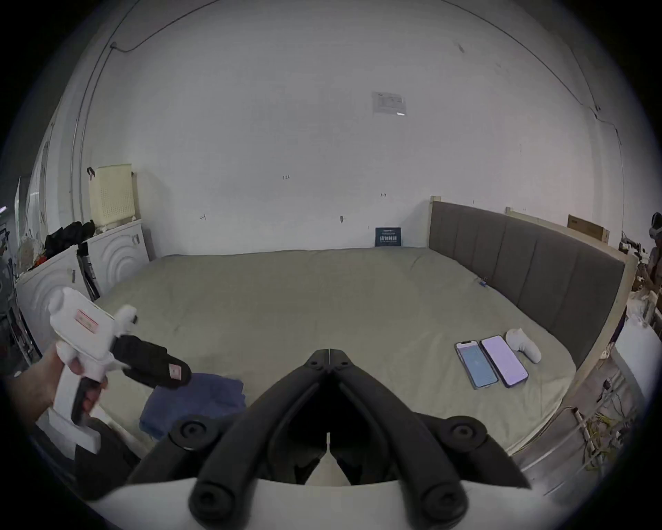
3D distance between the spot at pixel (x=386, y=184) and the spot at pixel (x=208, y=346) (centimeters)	124
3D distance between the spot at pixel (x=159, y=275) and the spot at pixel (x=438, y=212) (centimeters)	172
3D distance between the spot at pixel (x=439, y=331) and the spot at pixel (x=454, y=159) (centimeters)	127
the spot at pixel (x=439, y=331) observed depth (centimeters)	47
